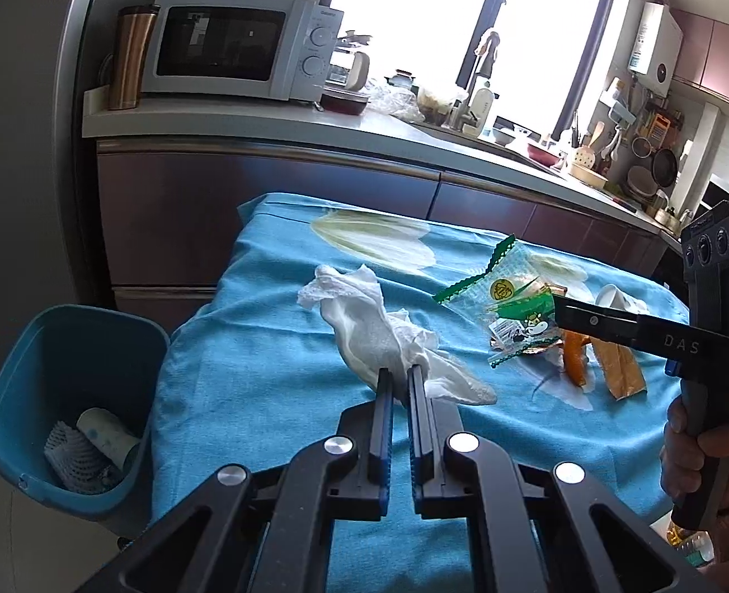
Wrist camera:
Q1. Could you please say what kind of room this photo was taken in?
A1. A kitchen

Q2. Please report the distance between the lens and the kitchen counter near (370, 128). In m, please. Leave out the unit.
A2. 0.651

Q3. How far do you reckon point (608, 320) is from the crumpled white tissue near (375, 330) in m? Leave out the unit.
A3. 0.133

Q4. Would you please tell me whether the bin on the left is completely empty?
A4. No, it isn't.

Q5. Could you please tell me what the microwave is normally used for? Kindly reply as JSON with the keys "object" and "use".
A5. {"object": "microwave", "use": "heating food and drinks"}

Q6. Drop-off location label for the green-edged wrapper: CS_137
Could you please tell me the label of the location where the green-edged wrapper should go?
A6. CS_137

